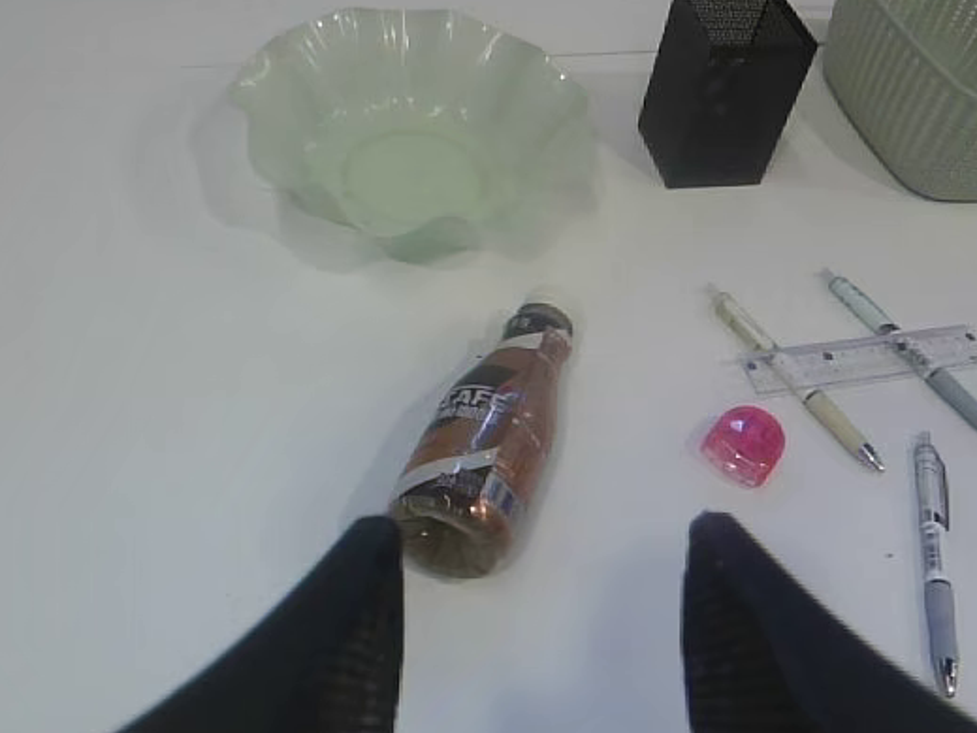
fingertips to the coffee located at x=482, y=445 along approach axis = 10.2 inches
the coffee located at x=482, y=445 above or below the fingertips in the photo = above
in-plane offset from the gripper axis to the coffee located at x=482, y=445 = left by 1.0 inches, then down by 4.6 inches
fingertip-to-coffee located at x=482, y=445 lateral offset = left by 1.0 inches
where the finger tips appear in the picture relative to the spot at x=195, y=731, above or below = above
